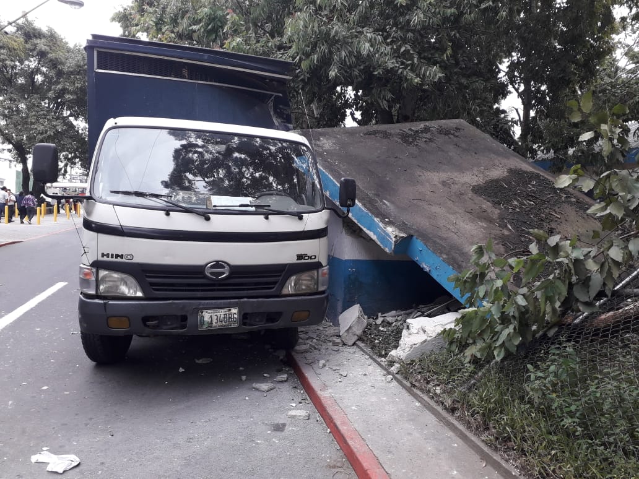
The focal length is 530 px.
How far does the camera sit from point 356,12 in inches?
354

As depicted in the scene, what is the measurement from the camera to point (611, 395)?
3.23 meters

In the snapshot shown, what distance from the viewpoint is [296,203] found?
4.82 meters

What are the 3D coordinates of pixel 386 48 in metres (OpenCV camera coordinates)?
(1.12, -3.23, 8.98)

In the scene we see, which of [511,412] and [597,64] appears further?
[597,64]

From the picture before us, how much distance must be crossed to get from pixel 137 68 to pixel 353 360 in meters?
4.06

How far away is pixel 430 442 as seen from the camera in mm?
3549

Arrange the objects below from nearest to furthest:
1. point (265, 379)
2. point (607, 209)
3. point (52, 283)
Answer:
point (607, 209), point (265, 379), point (52, 283)

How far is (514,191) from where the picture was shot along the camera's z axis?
6332mm

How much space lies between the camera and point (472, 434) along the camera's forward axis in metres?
3.61

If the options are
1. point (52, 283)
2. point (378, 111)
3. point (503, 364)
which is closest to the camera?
point (503, 364)

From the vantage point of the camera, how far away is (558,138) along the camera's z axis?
1076 centimetres

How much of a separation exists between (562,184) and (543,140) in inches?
371

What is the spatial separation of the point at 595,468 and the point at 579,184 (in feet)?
5.62

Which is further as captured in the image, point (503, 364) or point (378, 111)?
point (378, 111)

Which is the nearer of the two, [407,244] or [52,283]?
[407,244]

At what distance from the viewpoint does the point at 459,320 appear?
3.97 meters

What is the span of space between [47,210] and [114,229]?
34521mm

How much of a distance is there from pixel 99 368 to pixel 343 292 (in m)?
2.65

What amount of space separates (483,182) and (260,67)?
3.14 meters

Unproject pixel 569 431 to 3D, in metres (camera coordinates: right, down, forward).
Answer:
(1.49, 1.14, 3.16)

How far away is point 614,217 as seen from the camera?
3.46m

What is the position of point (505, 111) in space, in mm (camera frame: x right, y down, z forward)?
(4375, -3021, 12508)
